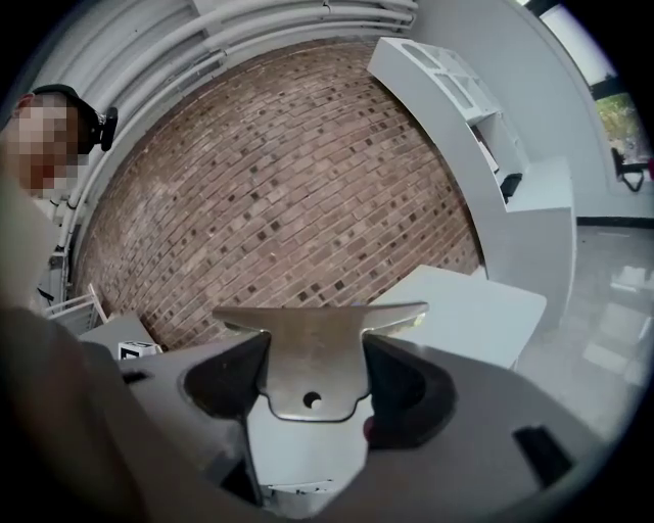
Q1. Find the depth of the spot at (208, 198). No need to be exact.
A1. about 64 centimeters

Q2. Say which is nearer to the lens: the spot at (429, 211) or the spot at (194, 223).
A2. the spot at (194, 223)

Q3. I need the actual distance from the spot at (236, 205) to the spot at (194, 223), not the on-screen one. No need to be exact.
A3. about 25 centimeters

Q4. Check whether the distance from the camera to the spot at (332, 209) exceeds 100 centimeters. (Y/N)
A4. N

